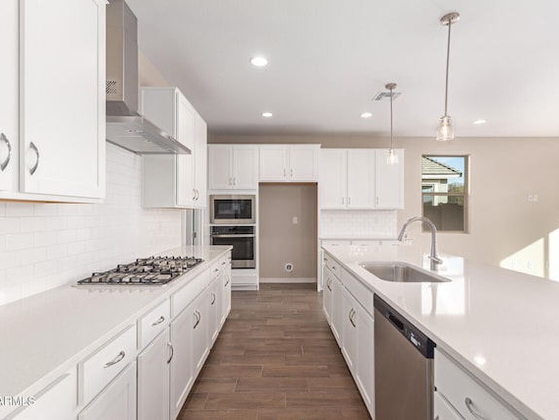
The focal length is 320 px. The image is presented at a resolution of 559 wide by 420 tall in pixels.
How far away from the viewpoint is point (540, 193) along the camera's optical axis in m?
5.75

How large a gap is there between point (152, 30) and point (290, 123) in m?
2.77

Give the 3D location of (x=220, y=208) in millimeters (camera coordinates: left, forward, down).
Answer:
(926, 4967, -31)

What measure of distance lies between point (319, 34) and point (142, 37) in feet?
4.52

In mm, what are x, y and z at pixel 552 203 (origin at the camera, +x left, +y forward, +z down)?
(-4985, 5749, -126)

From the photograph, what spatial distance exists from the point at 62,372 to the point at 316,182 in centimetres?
454

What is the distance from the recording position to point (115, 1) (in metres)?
1.87

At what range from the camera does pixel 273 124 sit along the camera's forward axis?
16.2 ft

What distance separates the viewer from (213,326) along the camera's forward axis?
2.80 metres

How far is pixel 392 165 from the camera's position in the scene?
17.2 ft

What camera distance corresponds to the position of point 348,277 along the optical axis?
7.76 feet

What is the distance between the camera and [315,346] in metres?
2.92

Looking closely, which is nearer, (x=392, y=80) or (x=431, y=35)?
(x=431, y=35)

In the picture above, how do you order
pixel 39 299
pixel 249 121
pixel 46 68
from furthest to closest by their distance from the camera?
pixel 249 121 > pixel 39 299 > pixel 46 68

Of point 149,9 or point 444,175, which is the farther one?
point 444,175

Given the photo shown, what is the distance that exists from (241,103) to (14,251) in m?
3.12

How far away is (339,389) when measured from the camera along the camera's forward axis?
2.25m

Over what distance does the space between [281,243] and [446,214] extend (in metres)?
3.13

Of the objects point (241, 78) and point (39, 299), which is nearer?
point (39, 299)

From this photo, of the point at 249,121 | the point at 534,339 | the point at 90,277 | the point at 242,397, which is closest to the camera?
the point at 534,339

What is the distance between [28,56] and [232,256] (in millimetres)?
4136

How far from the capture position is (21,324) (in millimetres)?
1100

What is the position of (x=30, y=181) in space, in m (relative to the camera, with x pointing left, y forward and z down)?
(0.82, 1.04, -0.09)
